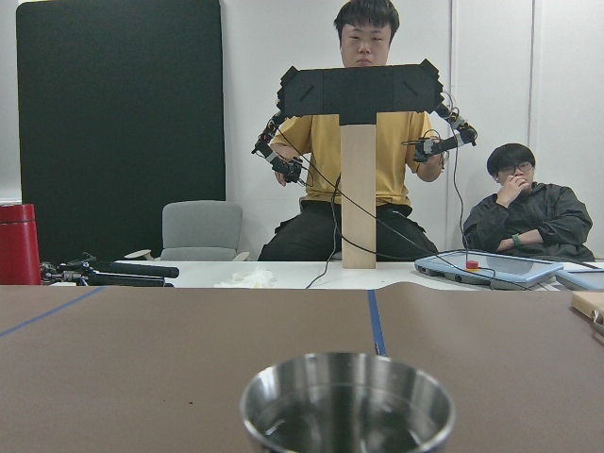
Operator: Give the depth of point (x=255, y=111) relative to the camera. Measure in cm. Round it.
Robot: About 243 centimetres
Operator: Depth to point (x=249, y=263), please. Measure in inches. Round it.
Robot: About 52 inches
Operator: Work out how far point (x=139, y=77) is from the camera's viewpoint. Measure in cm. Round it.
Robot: About 234 centimetres
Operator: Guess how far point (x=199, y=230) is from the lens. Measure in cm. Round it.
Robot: About 229 centimetres
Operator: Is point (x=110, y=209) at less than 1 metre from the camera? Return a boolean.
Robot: False
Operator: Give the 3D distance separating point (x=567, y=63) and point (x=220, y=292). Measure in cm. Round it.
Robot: About 247 centimetres
